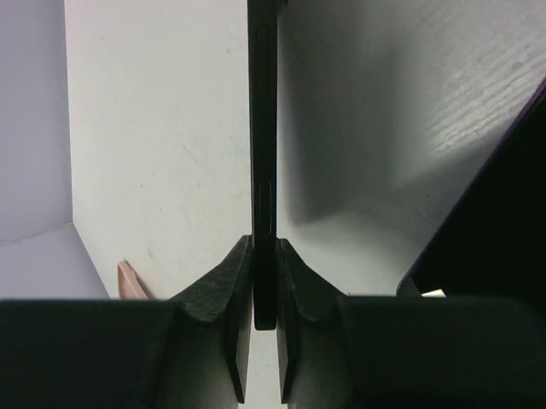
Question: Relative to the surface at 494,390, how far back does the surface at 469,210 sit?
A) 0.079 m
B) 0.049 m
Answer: A)

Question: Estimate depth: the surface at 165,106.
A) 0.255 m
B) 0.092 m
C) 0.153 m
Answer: A)

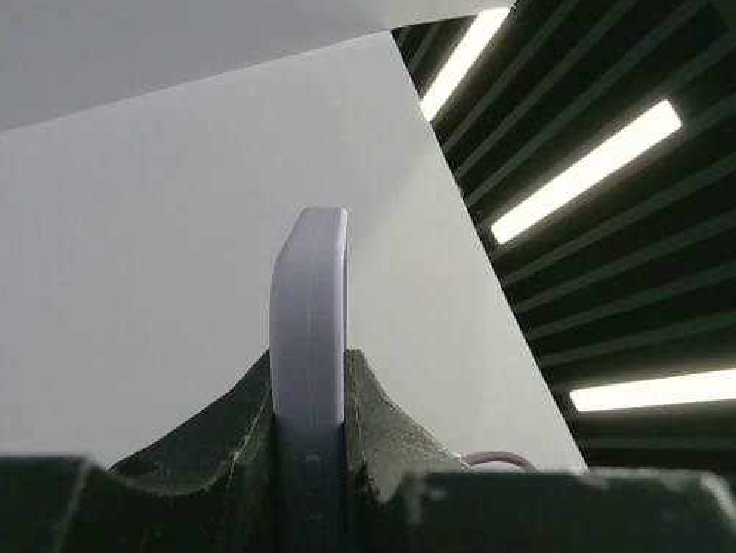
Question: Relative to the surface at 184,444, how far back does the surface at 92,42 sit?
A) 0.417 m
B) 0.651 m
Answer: B)

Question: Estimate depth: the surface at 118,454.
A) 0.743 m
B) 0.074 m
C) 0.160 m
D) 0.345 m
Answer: A)

